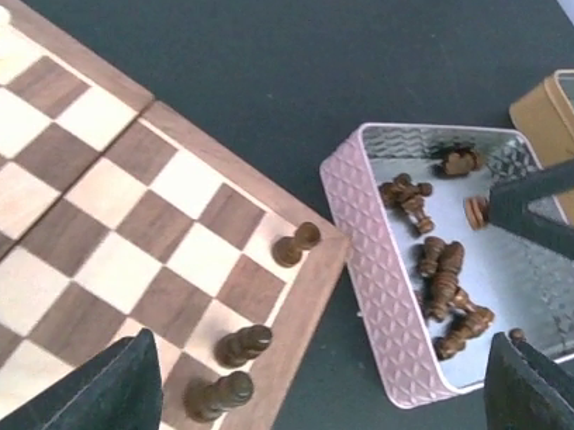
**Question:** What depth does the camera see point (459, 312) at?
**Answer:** 37.9 cm.

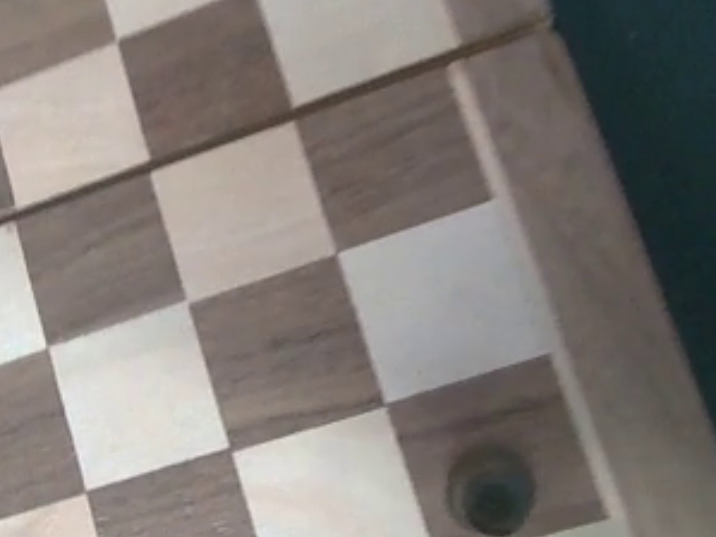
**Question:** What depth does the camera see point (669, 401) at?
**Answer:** 17.2 cm.

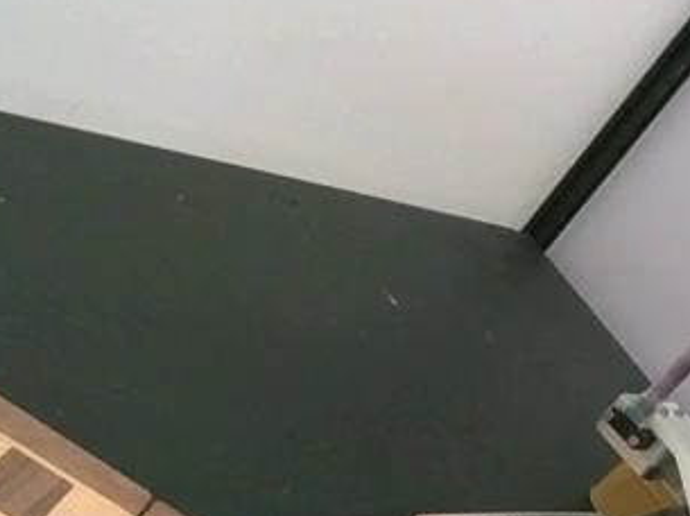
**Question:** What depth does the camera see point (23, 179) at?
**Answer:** 57.1 cm.

